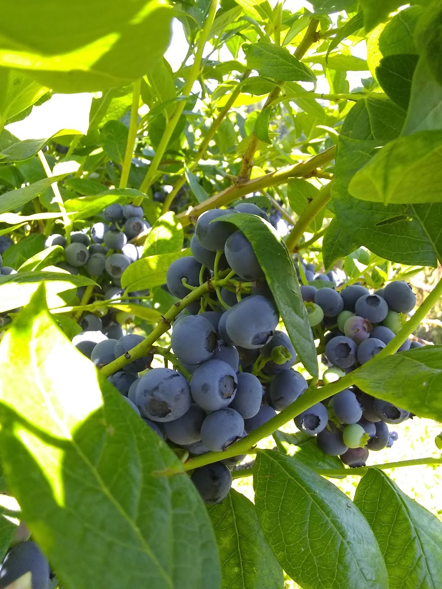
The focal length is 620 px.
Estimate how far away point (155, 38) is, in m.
0.13
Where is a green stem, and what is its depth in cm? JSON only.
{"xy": [258, 184], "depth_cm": 29.2}
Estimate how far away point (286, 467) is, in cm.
22.0
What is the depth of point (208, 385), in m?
0.18
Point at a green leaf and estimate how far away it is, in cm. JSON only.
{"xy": [280, 283], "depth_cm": 16.8}
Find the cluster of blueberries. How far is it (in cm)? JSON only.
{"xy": [348, 353], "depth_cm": 24.0}
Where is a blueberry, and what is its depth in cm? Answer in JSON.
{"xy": [163, 395], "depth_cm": 18.3}
